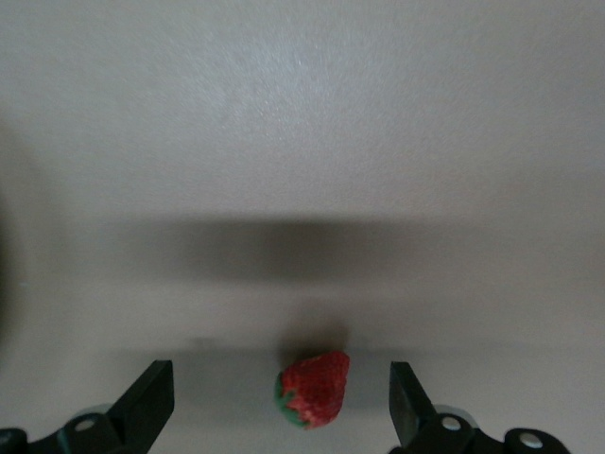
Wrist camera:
Operator: I'm aiming for the red strawberry: left or right from here? Answer in a sentence.
Robot: For the red strawberry, it's right.
